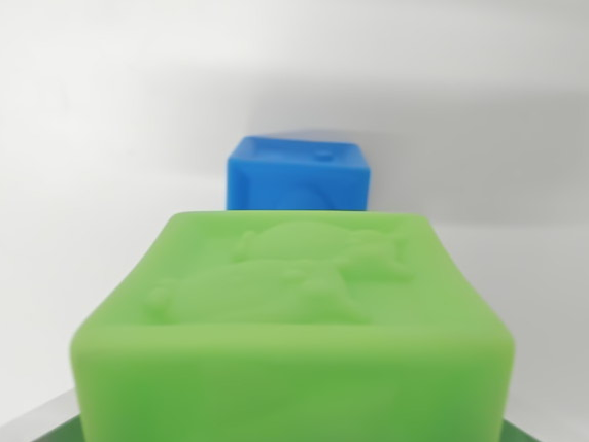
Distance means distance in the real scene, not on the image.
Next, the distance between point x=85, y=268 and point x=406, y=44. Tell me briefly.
About 18.5 centimetres.

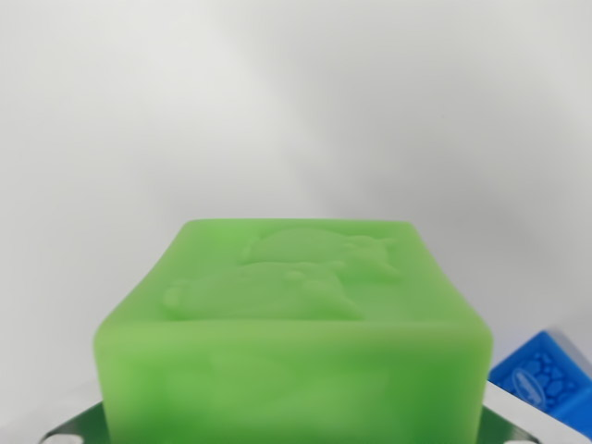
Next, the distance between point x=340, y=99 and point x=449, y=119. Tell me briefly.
About 5.4 centimetres.

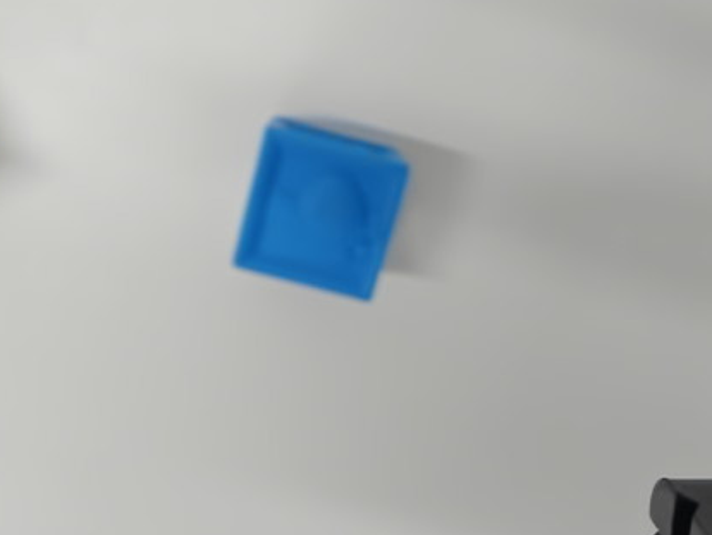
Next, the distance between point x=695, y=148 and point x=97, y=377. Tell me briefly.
About 27.0 centimetres.

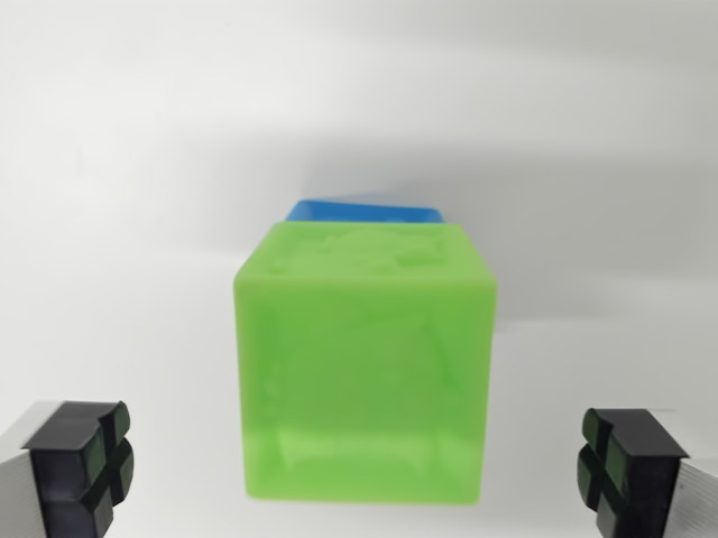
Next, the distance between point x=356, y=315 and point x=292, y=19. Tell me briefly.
About 12.5 centimetres.

